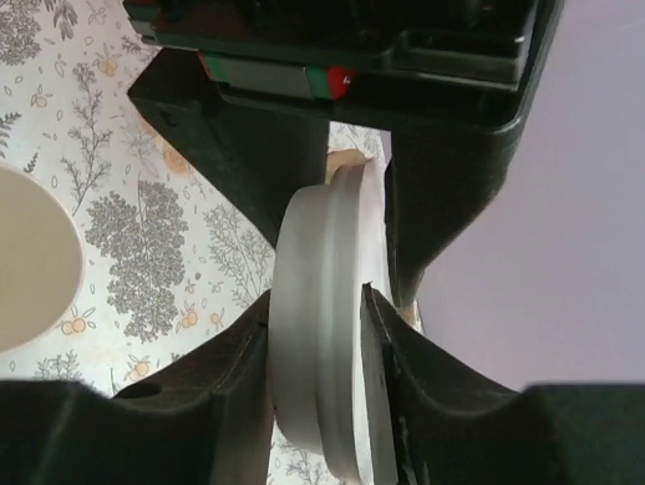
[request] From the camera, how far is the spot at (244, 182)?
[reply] Roughly 130 millimetres.
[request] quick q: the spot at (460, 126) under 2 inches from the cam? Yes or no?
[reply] no
